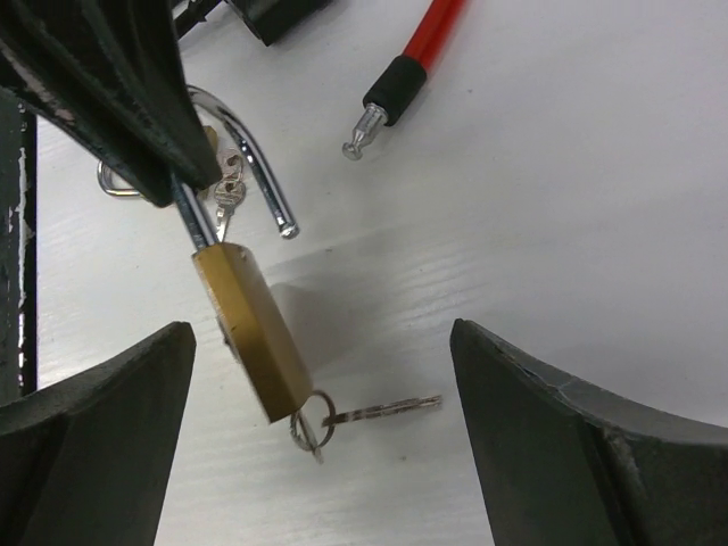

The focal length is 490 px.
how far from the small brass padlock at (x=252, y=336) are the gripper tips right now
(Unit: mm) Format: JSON {"answer_mm": 27}
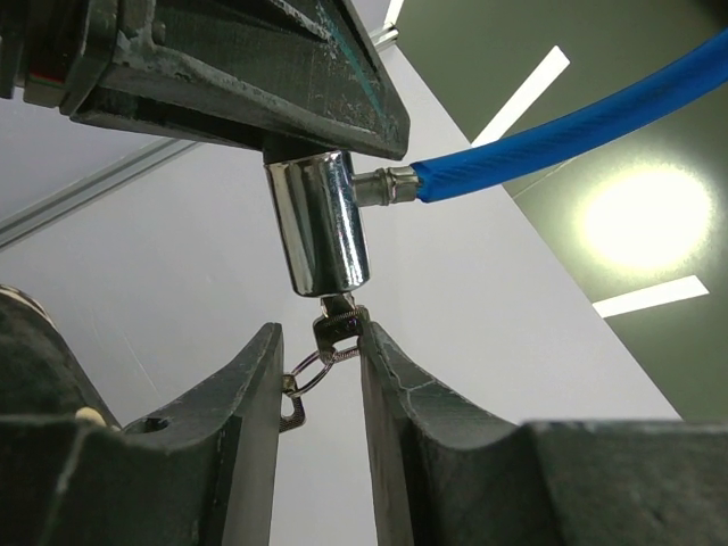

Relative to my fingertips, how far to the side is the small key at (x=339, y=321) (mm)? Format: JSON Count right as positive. {"right_mm": 5}
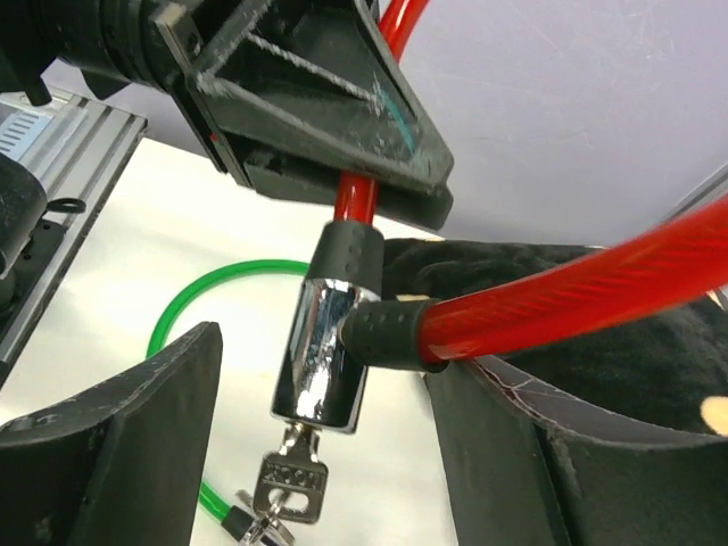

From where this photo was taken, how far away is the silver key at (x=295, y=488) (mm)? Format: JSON {"answer_mm": 117}
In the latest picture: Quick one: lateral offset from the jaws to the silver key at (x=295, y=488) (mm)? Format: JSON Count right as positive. {"right_mm": -6}
